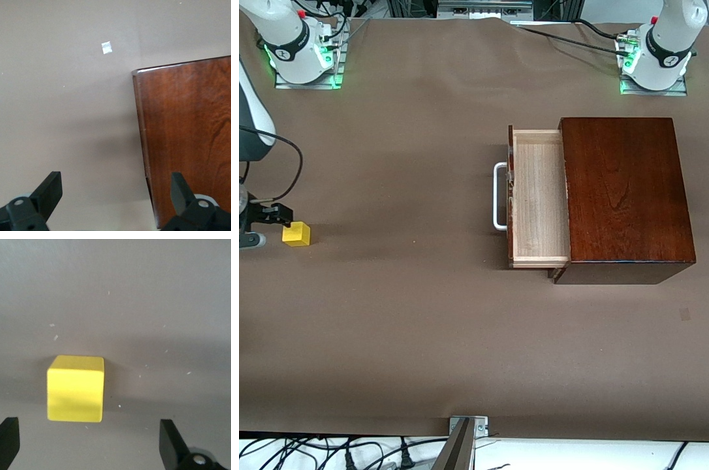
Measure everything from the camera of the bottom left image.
1. How much left-right adjustment before the fingers are lined up with the cube at (76, 388)? Tell me briefly.
Approximately 0.014 m to the left.
2. How far past the fingertips, in the pointing direction, is the cube at (76, 388)? Tell me briefly.
Around 0.036 m forward.
3. tell me up or down in the wrist image to point at the cube at (76, 388)
Answer in a sentence.
Nudge it up.
